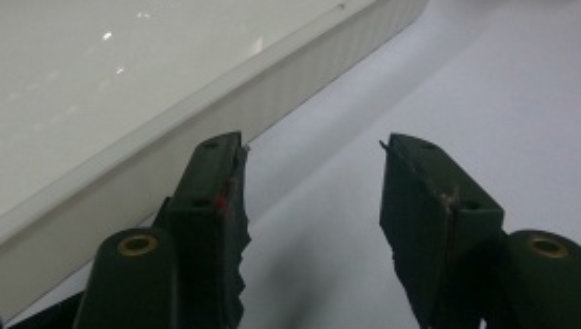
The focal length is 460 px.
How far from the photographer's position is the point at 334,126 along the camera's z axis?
15.6cm

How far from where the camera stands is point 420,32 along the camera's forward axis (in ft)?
0.61

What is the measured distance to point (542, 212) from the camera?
0.15 m

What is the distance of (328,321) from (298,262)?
0.02 meters

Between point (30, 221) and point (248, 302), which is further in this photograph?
point (248, 302)

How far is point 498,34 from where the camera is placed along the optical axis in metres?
0.19

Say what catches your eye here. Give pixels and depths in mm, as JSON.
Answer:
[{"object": "tray wall", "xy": [290, 80], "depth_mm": 137}]

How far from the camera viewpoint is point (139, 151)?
0.328 feet

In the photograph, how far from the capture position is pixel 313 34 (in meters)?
0.12

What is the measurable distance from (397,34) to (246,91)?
0.09 meters

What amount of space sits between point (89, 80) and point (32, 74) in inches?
0.76

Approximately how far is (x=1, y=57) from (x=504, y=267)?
165mm

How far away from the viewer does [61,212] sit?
0.09 meters

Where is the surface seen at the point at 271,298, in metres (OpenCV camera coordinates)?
(-0.005, 0.036, 0.123)

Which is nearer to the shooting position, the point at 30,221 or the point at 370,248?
the point at 30,221

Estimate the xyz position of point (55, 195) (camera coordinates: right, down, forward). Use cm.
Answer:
(-4.8, 0.6, 9.0)

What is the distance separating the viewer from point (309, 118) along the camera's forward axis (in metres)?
0.16
